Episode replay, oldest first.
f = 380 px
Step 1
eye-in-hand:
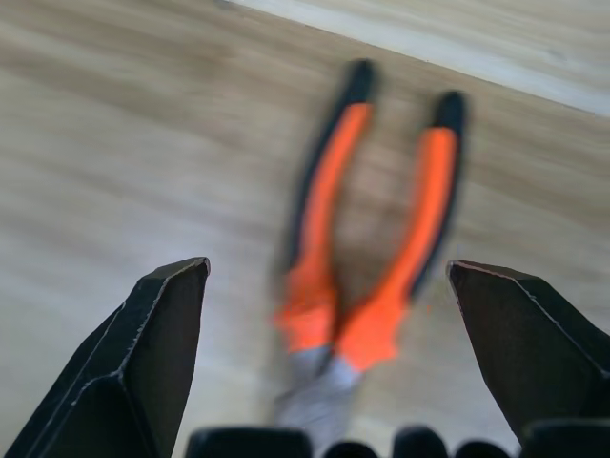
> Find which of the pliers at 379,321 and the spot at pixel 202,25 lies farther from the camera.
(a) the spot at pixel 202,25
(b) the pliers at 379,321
(a)
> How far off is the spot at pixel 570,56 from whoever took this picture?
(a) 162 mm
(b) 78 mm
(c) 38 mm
(a)
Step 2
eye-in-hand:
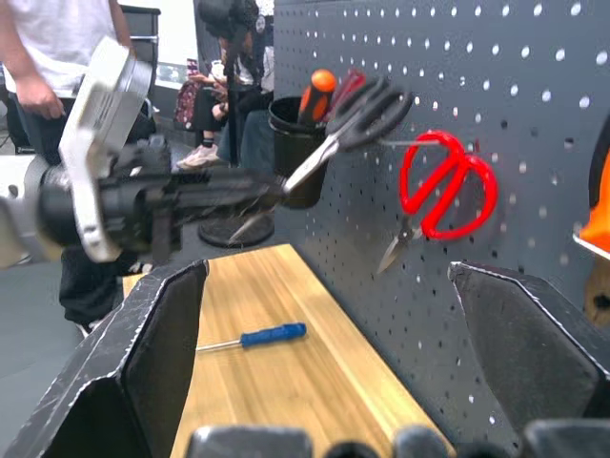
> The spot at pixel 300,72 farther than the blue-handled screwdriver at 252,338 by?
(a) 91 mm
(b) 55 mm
(a)
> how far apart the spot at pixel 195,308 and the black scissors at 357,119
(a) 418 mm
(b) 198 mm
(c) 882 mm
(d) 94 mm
(b)
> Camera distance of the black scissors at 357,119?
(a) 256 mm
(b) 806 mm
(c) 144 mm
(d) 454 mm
(a)
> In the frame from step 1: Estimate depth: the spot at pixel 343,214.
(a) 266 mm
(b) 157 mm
(b)
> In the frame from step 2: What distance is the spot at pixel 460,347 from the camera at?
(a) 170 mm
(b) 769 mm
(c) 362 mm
(c)
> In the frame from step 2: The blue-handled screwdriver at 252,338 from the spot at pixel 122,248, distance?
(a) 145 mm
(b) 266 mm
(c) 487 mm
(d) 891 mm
(b)
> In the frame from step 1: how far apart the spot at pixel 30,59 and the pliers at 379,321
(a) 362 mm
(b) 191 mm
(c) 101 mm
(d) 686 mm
(b)
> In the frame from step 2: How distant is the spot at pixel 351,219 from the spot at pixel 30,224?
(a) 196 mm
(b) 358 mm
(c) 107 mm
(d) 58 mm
(b)
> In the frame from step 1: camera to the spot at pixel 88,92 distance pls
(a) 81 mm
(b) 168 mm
(b)
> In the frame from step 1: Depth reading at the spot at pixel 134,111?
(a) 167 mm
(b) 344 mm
(a)
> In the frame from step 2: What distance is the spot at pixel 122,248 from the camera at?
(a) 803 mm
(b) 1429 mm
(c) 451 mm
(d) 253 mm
(d)
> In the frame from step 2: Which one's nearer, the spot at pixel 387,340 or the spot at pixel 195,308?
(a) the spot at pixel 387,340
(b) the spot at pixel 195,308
(b)
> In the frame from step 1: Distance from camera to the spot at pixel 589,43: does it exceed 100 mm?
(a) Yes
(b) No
(a)
